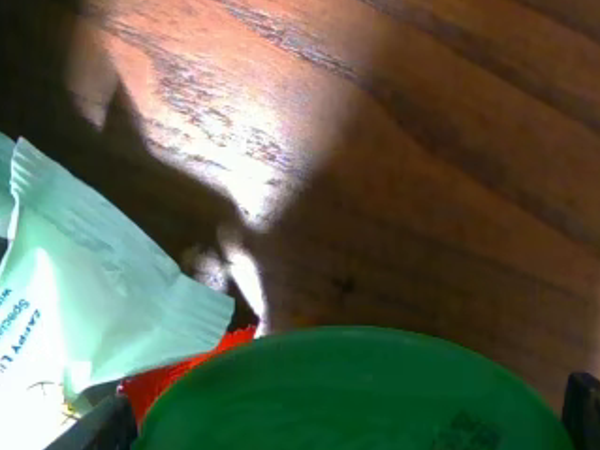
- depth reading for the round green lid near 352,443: 8.4 centimetres.
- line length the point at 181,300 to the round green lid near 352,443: 4.2 centimetres.
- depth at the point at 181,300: 11.0 centimetres.
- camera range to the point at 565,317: 11.4 centimetres.
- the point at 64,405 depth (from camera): 10.0 centimetres.
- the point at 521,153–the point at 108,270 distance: 7.5 centimetres.
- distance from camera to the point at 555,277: 11.2 centimetres.
